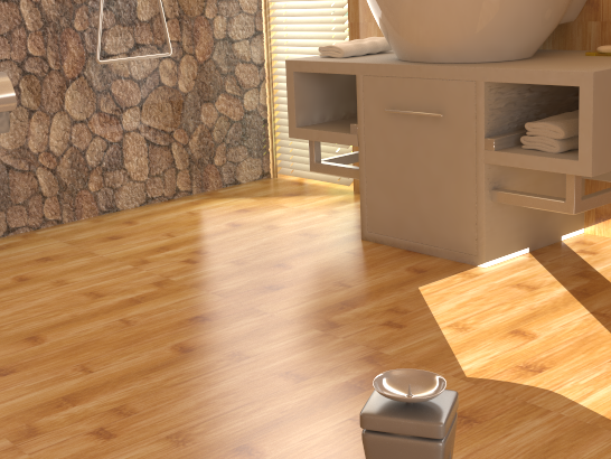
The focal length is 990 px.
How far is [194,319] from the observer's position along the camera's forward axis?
255 cm

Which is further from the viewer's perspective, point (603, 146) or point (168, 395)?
point (603, 146)

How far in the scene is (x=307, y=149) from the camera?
407cm

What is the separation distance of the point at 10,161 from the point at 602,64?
195 centimetres

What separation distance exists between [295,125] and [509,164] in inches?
33.7

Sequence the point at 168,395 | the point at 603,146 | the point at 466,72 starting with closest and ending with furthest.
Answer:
the point at 168,395
the point at 603,146
the point at 466,72

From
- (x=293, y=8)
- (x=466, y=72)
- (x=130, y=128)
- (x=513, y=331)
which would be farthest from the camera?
(x=293, y=8)

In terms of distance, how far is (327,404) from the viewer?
2.04 metres

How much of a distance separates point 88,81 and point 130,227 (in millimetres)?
561

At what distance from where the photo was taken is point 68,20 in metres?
3.45

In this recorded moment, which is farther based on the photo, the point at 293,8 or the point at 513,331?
the point at 293,8

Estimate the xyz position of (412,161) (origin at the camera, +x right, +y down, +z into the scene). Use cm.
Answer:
(32, -20, 302)

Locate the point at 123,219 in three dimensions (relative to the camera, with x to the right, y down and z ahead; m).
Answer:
(-0.67, -0.03, 3.63)

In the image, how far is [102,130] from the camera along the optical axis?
3.62 meters

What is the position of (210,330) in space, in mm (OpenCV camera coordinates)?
(-236, 252, 2470)

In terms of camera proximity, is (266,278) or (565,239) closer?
(266,278)

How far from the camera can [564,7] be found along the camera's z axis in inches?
114

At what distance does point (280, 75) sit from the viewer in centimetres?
410

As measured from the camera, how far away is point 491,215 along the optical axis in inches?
114

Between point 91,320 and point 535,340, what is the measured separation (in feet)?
3.62

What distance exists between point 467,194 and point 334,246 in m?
0.49

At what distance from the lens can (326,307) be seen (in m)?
2.62

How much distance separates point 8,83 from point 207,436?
174 cm
